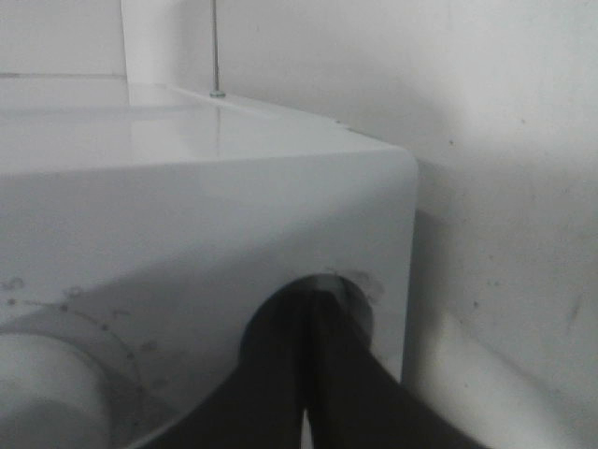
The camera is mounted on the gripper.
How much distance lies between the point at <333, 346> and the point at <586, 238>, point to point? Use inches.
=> I get 2.1 in.
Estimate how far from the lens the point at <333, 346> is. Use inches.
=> It's about 3.6 in away.
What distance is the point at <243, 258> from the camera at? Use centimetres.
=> Somewhere near 9.8 cm.
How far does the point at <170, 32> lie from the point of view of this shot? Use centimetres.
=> I'd estimate 48.6 cm.
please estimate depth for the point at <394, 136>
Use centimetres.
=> Depth: 14.9 cm.
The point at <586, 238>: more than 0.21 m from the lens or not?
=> no
